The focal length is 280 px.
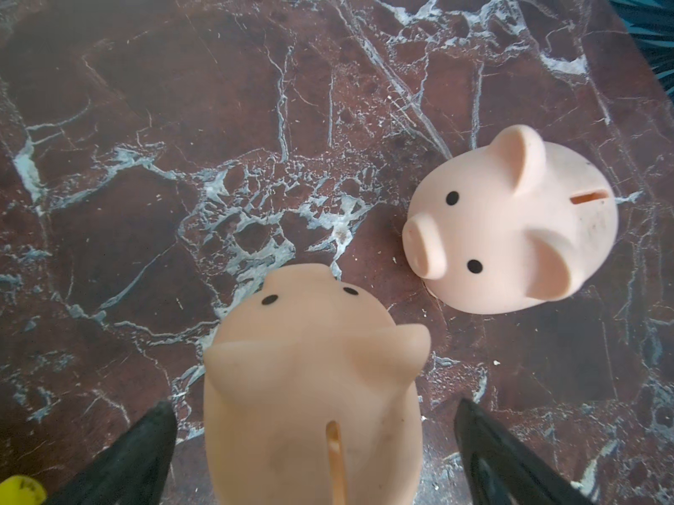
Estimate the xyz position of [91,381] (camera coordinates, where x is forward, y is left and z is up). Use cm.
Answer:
(16.1, 15.1, -7.4)

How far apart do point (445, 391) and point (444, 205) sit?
0.447 feet

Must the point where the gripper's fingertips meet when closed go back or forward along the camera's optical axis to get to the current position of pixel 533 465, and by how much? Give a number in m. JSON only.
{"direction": "back", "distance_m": 0.024}

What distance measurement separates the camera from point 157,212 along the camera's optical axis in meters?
0.191

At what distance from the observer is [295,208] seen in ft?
0.720

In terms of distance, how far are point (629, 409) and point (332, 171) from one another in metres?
0.315

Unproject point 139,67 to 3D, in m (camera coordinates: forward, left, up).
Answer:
(0.209, 0.155, 0.136)

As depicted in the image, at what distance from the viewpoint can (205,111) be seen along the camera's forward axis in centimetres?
21.6

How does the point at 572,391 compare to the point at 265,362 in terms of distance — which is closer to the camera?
the point at 265,362

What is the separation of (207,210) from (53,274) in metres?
0.102

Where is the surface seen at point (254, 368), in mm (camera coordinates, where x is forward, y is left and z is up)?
(90, 27, -35)

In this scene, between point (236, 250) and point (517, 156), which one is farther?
point (236, 250)

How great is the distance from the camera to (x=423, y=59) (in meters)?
0.287

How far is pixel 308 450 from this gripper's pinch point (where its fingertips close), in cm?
1.3

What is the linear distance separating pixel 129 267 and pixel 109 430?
0.093m

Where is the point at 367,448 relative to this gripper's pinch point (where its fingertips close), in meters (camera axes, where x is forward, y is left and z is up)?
(0.006, -0.018, -0.015)

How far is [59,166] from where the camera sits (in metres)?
0.179

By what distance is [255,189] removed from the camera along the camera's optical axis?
8.42 inches

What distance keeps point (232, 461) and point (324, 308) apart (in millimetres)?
62

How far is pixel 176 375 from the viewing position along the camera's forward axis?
174 millimetres

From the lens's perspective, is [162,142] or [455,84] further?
[455,84]

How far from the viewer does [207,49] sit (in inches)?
8.95

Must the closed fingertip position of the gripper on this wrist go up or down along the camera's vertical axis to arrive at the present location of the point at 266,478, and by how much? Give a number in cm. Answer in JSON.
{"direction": "down", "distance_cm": 2.2}

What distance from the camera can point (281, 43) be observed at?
248 mm

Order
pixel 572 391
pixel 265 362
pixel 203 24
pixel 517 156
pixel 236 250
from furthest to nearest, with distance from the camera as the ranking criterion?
pixel 572 391, pixel 203 24, pixel 236 250, pixel 517 156, pixel 265 362

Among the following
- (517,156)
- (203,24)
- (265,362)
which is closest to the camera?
(265,362)

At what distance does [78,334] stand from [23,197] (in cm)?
9.5
